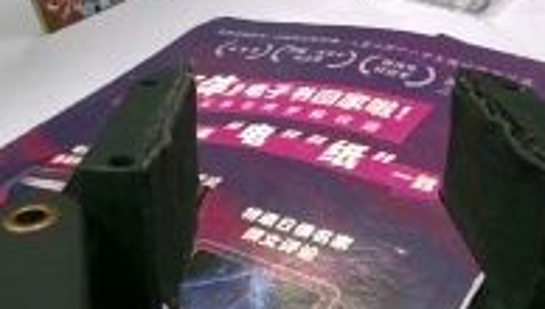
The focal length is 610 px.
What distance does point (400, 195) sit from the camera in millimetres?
174

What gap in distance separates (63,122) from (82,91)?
68 millimetres

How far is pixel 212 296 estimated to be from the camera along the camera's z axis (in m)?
0.16

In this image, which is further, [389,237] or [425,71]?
[425,71]

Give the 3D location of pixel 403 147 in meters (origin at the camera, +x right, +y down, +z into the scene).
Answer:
(0.040, -0.002, 0.189)

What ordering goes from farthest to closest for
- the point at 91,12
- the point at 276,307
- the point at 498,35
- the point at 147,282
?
the point at 91,12 → the point at 498,35 → the point at 276,307 → the point at 147,282

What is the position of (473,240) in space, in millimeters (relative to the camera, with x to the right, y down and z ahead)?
(32, 13, 99)

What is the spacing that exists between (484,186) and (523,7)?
0.897ft

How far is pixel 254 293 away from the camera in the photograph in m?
0.16

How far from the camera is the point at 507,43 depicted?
12.02 inches

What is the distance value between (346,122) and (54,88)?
188 millimetres

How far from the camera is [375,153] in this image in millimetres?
188

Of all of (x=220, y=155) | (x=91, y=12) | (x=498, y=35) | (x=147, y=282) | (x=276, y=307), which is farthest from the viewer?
(x=91, y=12)

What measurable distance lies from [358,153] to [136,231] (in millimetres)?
122

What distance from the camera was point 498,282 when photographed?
9.1 centimetres

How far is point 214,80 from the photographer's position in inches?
9.71

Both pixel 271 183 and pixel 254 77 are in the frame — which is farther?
pixel 254 77

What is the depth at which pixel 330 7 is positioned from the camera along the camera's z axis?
0.36 metres

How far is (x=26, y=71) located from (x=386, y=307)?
0.27 meters

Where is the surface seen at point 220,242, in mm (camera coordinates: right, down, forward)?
(-14, 24, 170)

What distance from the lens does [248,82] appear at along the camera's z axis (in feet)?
0.77

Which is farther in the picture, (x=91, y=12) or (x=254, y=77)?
(x=91, y=12)

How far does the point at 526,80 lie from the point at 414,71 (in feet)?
0.12
